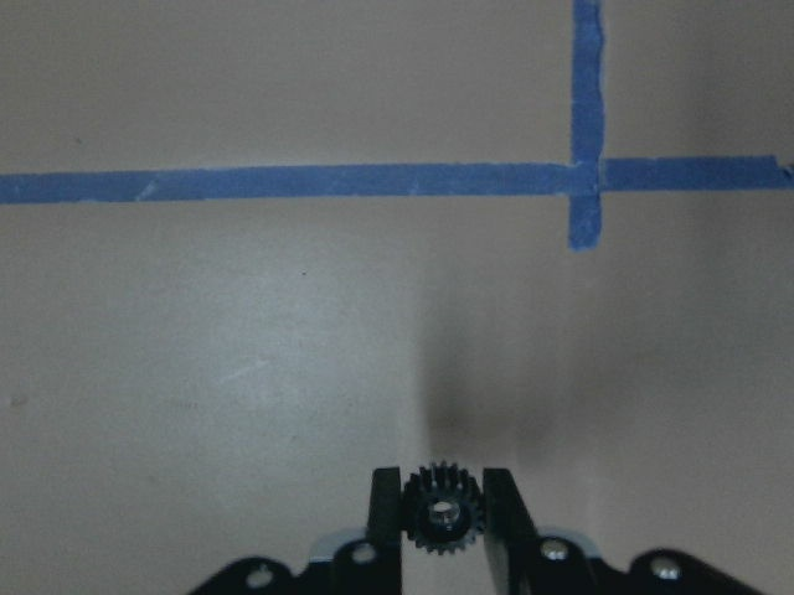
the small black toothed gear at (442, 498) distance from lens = 15.1 cm.
